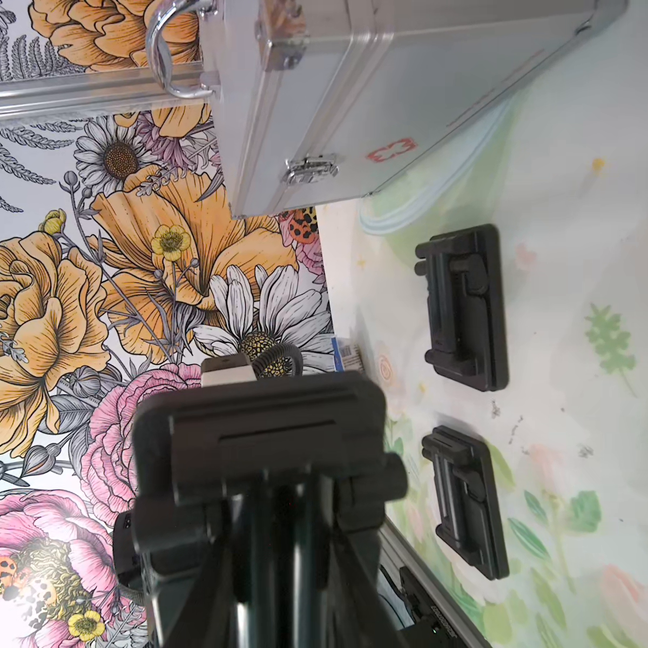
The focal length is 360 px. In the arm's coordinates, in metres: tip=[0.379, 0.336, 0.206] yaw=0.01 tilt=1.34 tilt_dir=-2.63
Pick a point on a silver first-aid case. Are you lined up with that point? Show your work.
Silver first-aid case: at (345, 84)
Going straight down, the gripper lands at: (282, 545)
Error right in the image ≈ -0.158 m (measured parallel to the ground, though from here the point appears right of the landing spot)
Error up in the image ≈ 0.034 m
Image right, in the arm's axes = (cos(yaw), sin(yaw)) = (cos(0.01), sin(0.01)) = (1.000, 0.010)
Image up, in the arm's axes = (-sin(yaw), cos(yaw)) = (-0.010, 1.000)
Move = error right · image right + error up · image up = -0.158 · (1.000, 0.010) + 0.034 · (-0.010, 1.000) = (-0.158, 0.032) m
Target = tip + move = (0.379, 0.336) + (-0.158, 0.032) = (0.221, 0.368) m
Length of the move = √((-0.158)² + 0.032²) = 0.161 m
Lined up (within 0.02 m)? 0.161 ≥ 0.02, so no
